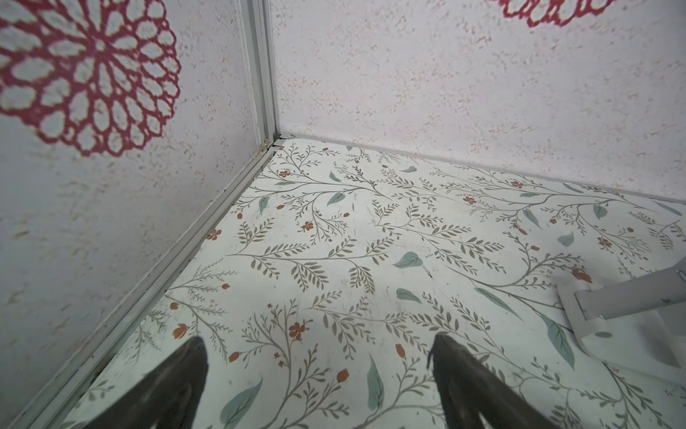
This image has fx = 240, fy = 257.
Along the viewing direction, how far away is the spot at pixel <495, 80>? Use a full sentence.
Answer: The camera is separated from the spot at pixel <495, 80> by 34.6 cm.
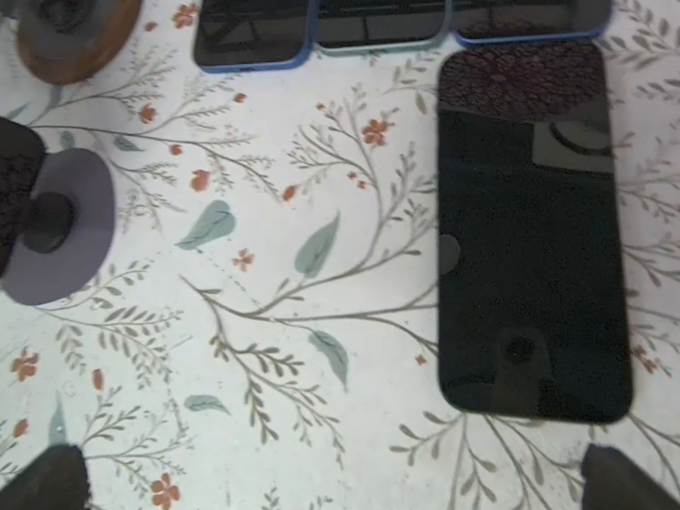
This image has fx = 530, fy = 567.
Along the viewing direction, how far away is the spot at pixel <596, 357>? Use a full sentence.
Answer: The camera is separated from the spot at pixel <596, 357> by 20.9 cm.
